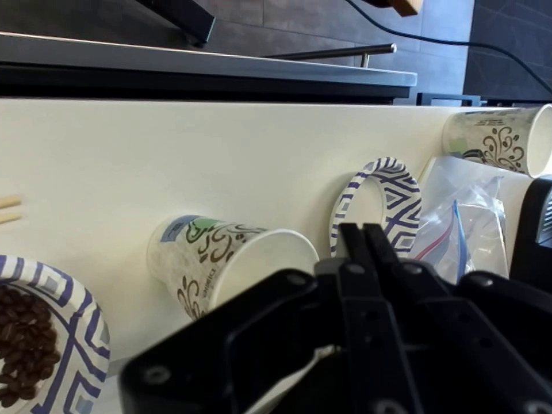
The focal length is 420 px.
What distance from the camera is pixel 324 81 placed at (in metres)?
0.478

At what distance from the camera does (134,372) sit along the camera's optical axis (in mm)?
85

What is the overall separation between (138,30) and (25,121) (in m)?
0.956

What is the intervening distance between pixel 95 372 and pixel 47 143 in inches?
5.88

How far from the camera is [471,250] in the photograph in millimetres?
556

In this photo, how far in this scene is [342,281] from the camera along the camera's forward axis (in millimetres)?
120

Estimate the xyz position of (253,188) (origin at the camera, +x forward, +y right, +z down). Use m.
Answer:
(0.377, -0.020, -0.016)

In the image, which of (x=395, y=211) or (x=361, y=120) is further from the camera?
(x=395, y=211)

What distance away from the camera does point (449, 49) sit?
6.936ft

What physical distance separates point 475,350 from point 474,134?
1.663 feet

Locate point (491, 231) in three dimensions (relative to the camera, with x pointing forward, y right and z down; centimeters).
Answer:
(57.5, 29.5, 3.4)

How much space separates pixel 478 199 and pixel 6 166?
546 mm

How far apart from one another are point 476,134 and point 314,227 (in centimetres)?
25.7

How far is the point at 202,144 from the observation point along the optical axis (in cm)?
33.4

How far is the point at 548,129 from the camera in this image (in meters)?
0.510

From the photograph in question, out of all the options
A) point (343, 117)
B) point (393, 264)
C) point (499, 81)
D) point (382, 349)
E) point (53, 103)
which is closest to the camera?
point (382, 349)

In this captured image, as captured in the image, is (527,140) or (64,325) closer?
(64,325)

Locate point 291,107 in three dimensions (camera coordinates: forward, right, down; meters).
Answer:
(0.385, 0.015, -0.091)

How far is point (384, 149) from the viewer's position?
488mm

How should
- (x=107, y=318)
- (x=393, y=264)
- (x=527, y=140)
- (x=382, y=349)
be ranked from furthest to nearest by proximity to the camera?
(x=527, y=140) → (x=107, y=318) → (x=393, y=264) → (x=382, y=349)

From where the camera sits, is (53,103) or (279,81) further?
(279,81)

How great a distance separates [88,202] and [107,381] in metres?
0.135

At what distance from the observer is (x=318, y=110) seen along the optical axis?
1.339ft
